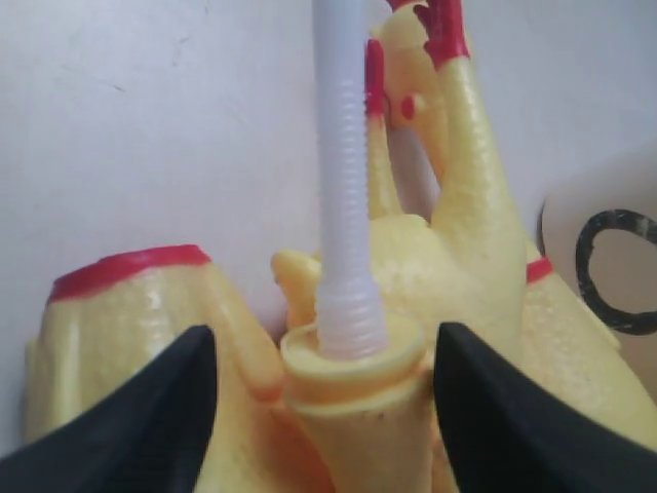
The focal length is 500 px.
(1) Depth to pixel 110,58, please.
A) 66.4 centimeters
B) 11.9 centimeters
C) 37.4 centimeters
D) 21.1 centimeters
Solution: D) 21.1 centimeters
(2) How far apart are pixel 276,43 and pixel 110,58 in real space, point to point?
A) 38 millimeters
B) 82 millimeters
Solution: B) 82 millimeters
